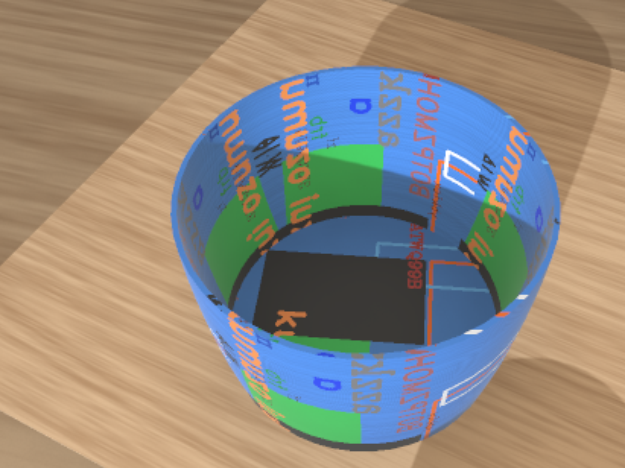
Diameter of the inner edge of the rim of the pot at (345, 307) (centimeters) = 11.6
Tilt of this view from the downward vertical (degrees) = 39
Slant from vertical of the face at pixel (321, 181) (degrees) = 7
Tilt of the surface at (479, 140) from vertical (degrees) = 2
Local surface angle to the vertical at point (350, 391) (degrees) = 3
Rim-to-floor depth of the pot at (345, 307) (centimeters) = 7.4
